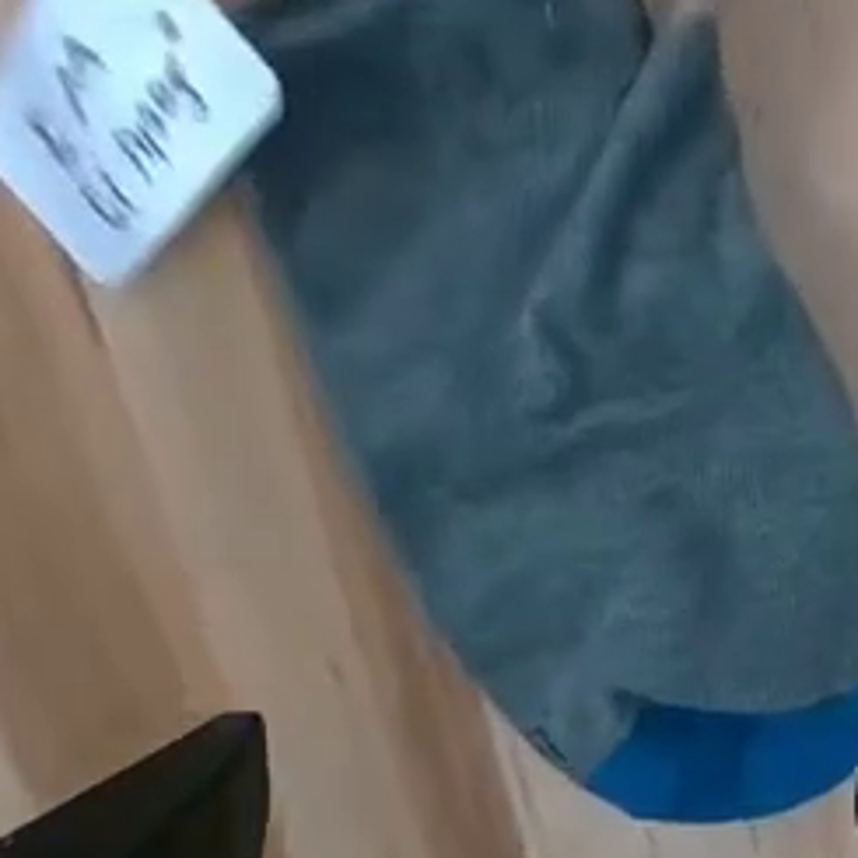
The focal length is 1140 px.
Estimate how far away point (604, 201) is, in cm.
17.5
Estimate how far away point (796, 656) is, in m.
0.203
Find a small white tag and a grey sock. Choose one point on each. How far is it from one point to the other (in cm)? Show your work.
Small white tag: pixel (124, 106), depth ≈ 17.0 cm
Grey sock: pixel (583, 393), depth ≈ 18.8 cm
Gap across the image ≈ 8.2 cm
Depth gap = 18.8 - 17.0 = 1.8 cm
Straight-line distance = sqrt(gap across the image^2 + depth gap^2) = sqrt(8.2^2 + 1.8^2) = 8.4 cm
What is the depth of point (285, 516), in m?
0.203
